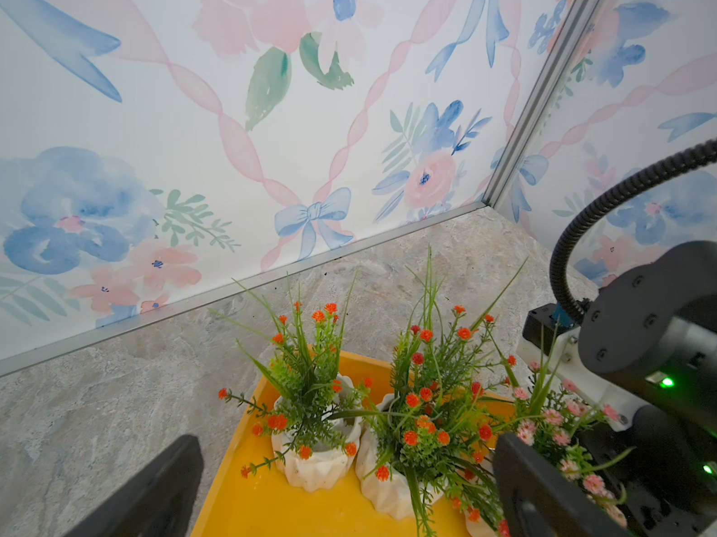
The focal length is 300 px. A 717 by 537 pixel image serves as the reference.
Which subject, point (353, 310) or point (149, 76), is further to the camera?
point (353, 310)

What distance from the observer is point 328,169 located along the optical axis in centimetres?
47.0

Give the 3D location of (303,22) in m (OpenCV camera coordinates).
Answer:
(-0.061, -0.252, 0.335)

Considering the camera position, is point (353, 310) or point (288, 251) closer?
point (353, 310)

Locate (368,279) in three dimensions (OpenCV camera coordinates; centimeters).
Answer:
(1.5, 1.8, 51.8)

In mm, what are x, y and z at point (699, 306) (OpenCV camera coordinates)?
(132, 14, 122)

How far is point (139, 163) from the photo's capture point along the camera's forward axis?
1.058 feet

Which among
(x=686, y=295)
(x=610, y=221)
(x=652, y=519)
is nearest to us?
(x=686, y=295)

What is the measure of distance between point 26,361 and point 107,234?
0.564 ft

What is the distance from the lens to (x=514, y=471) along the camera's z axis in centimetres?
8.4

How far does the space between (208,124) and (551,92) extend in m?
0.641

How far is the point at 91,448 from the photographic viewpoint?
29.8cm

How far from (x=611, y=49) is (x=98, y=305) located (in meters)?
0.883

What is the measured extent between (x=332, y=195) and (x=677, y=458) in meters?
0.450

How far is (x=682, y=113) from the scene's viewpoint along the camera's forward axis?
497 mm

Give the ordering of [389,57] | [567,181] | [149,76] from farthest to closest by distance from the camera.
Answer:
[567,181], [389,57], [149,76]

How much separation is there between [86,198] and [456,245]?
0.574 meters

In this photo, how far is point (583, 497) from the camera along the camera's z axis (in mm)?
69

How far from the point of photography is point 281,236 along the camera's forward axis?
19.38 inches

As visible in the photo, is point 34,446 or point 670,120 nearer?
point 34,446

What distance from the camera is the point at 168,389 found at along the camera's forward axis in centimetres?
34.7

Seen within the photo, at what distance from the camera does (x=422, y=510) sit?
0.227 metres

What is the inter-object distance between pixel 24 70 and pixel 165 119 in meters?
0.101
